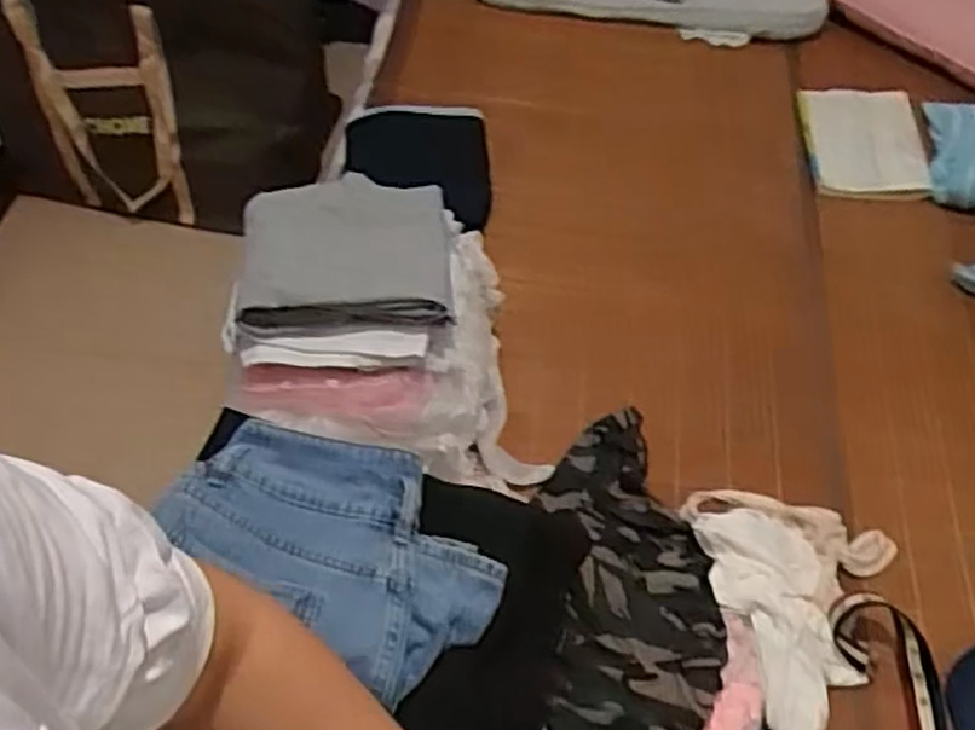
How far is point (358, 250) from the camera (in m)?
1.00
